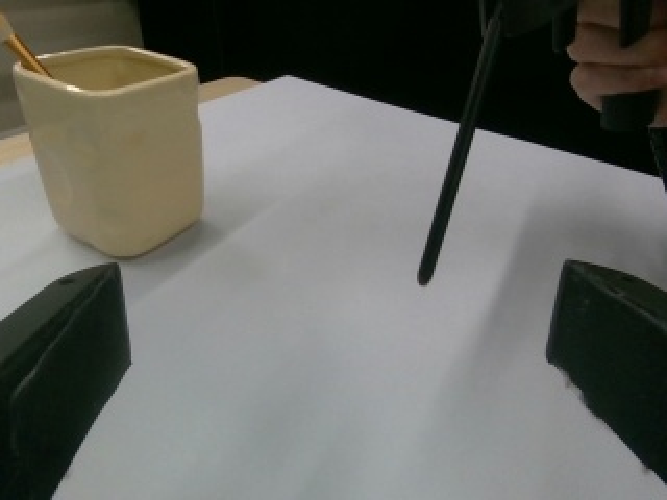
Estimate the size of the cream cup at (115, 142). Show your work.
Physical size ≈ 13.8 cm
Endpoints: (100, 46), (134, 254)
Apparent size = √((134 - 100)² + (254 - 46)²) = 211 px
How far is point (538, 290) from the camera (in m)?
0.300
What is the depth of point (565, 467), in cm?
20.0
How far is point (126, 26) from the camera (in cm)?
158.3
